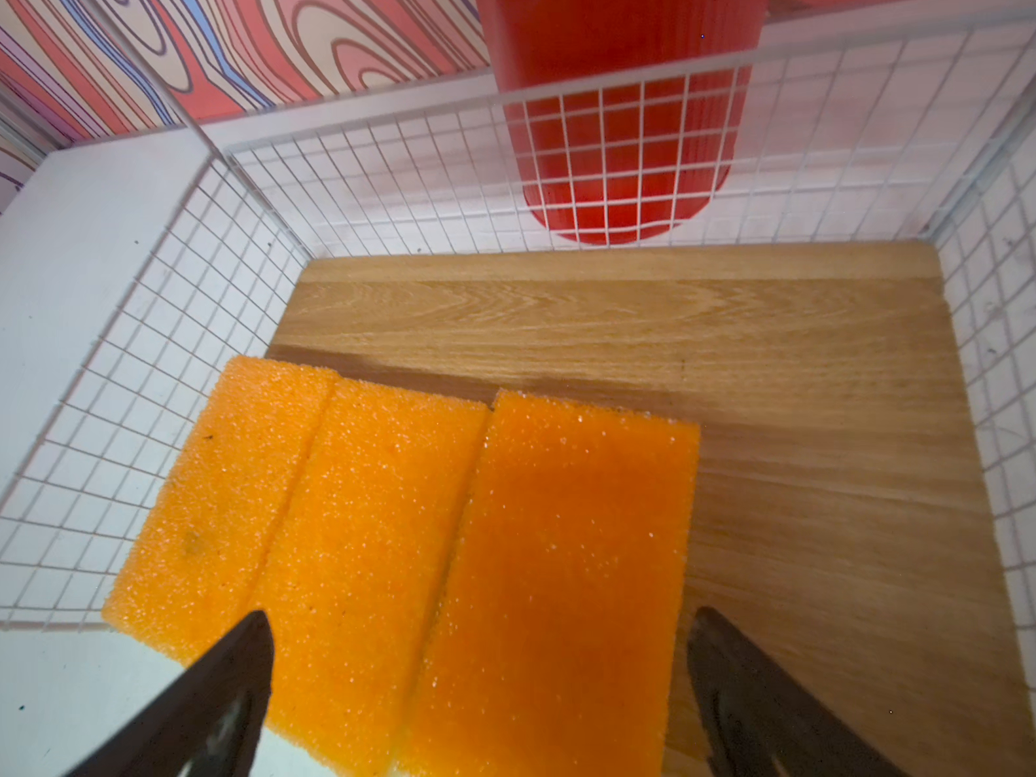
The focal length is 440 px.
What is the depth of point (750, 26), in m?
0.152
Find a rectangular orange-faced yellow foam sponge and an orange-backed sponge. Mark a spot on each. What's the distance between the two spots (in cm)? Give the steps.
Rectangular orange-faced yellow foam sponge: at (548, 658), depth: about 12.3 cm
Orange-backed sponge: at (348, 587), depth: about 15.1 cm
Offset across the image: about 6.4 cm
Depth offset = 15.1 - 12.3 = 2.8 cm
Total distance = sqrt(offset across the image^2 + depth offset^2) = sqrt(6.4^2 + 2.8^2) = 7.0 cm
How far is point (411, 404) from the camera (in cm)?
17.4
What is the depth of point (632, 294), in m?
0.186
